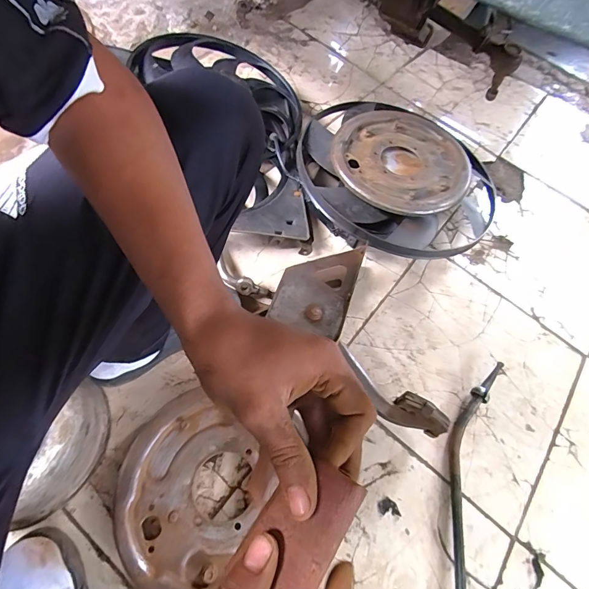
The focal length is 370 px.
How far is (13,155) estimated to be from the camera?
30.63 inches

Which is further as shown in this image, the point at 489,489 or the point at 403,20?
the point at 489,489

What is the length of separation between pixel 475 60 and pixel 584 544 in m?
1.175

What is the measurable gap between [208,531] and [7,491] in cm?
30.1

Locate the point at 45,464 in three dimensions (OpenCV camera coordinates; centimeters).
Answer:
(-31.4, 21.3, 49.0)

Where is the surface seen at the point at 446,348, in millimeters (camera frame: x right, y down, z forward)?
(300, 105, 727)

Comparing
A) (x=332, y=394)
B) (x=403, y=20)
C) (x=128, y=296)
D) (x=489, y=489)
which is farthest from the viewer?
(x=489, y=489)

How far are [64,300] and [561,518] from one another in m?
0.795

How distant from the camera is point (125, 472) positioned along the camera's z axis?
1.849 ft

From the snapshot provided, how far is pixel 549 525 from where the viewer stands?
1.996 feet

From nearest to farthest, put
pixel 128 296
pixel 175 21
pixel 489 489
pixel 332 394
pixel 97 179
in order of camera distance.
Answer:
pixel 332 394 < pixel 97 179 < pixel 128 296 < pixel 489 489 < pixel 175 21

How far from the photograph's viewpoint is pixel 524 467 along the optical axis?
2.116 feet

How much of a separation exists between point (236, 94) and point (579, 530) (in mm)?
820

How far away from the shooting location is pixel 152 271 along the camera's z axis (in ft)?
0.857

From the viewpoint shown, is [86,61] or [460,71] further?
[460,71]

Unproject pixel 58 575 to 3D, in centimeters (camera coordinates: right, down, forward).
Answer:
(-28.6, 34.0, 47.7)

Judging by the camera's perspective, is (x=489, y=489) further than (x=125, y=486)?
Yes

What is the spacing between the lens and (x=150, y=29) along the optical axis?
0.958 m

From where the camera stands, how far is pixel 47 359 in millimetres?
366

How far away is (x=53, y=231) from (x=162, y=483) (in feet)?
1.303

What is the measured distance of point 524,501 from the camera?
0.623m

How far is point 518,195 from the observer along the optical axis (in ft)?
2.885

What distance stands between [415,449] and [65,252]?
599 millimetres
